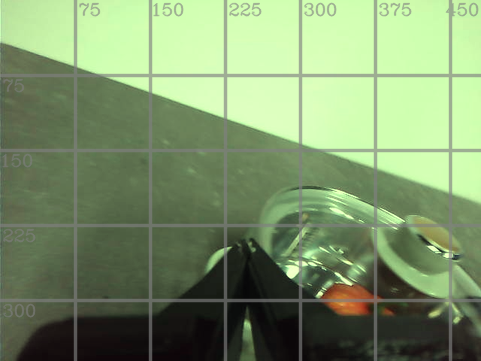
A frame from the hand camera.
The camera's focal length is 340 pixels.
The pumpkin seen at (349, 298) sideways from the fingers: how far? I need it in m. To line the gripper up with the pumpkin seen at (349, 298), it needs to move 0.091 meters to the right.
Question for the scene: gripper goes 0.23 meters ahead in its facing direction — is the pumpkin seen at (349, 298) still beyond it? nope
